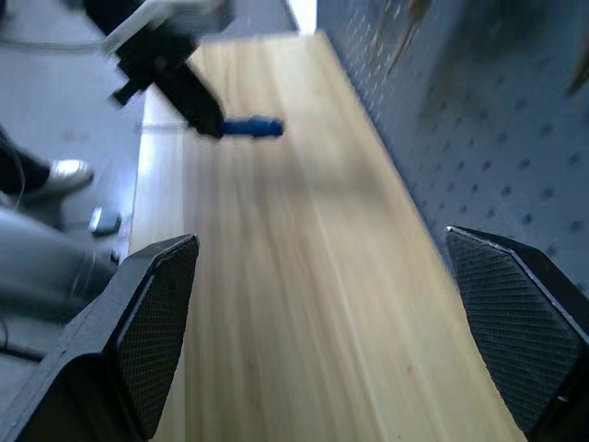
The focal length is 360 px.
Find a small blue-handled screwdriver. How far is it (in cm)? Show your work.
Position in the image: (259, 126)
Edge pixels: (221, 127), (283, 127)
Apparent span = 283 - 221 = 62 px
Actual span: about 5.9 cm
Depth = focal length * actual span / apparent span = 360 * 5.9 / 62 = 34.3 cm
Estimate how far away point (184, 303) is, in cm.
9.0
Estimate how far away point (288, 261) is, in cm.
33.4
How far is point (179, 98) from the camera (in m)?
0.303
